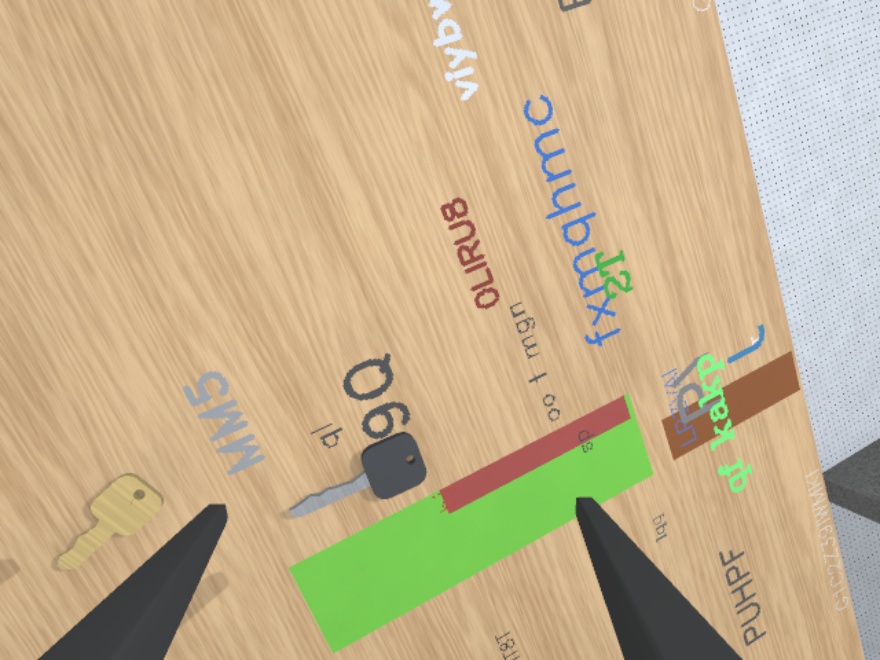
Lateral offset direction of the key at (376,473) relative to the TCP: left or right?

left

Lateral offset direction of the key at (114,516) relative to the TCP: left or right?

left

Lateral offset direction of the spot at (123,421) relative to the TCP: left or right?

left

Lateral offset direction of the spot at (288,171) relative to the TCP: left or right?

left

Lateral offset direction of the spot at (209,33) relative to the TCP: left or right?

left

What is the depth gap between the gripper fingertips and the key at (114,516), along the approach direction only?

36 mm

